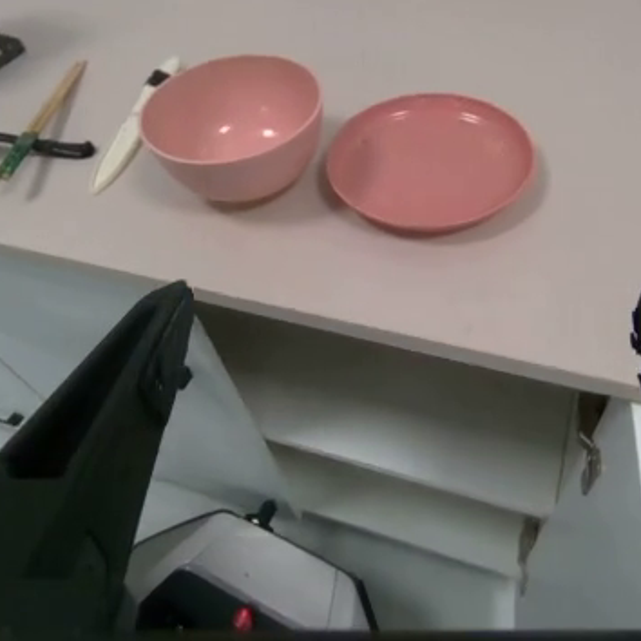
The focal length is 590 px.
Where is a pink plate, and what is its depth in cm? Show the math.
Location: (431, 154)
Endpoints: (326, 163), (533, 163)
Size in pixels = 533 − 326 = 207 px
Actual size ≈ 16.6 cm
Depth = focal length × actual size ÷ size in pixels = 590 × 16.6 ÷ 207 = 47.3 cm
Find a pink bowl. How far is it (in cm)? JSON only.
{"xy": [230, 116], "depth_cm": 51.5}
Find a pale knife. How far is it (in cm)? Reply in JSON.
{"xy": [118, 154], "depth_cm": 53.4}
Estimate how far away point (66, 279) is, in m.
0.508
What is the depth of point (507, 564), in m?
0.899
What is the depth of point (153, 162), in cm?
53.3
